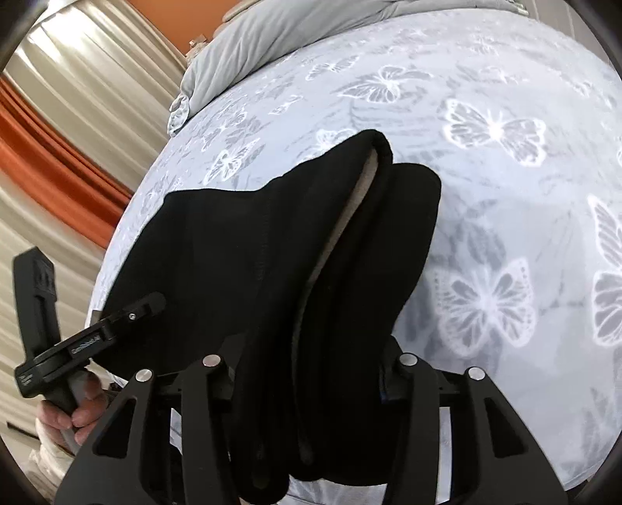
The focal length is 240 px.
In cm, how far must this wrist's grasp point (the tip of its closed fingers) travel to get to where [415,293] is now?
6.4

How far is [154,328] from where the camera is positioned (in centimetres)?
17.0

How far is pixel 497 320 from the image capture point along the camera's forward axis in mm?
99

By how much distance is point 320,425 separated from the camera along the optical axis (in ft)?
0.29

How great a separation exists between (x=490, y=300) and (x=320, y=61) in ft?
2.00

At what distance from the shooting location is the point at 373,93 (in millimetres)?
260

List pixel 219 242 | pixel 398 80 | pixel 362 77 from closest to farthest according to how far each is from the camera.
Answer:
pixel 219 242
pixel 398 80
pixel 362 77

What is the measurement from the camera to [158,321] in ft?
0.58

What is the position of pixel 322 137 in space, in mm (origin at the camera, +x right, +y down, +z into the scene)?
(16, -134, 256)

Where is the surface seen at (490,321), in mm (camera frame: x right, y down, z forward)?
(100, 38, 101)

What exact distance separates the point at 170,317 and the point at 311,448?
0.16 metres

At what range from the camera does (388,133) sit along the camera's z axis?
20.8 centimetres

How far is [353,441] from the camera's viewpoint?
3.35 inches

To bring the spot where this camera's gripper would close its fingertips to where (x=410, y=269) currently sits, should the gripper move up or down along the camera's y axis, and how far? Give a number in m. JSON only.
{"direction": "up", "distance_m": 0.028}

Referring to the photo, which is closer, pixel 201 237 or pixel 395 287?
pixel 395 287

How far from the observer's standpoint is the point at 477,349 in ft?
0.32

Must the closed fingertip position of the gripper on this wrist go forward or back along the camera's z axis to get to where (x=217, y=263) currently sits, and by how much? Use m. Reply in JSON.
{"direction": "forward", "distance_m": 0.055}

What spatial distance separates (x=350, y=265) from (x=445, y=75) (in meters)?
0.31

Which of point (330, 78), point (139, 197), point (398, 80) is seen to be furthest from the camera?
point (139, 197)

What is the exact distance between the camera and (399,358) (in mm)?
80

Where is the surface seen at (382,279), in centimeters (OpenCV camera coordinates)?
(3.5, 1.3, 11.1)

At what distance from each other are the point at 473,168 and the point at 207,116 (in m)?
0.87

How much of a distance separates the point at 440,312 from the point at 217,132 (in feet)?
1.90

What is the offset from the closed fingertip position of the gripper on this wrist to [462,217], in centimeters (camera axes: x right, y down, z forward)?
(10.2, -6.0, 0.7)

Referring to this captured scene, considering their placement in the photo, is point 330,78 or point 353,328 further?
point 330,78

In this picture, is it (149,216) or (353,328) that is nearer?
(353,328)

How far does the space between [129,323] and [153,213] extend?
40.0 cm
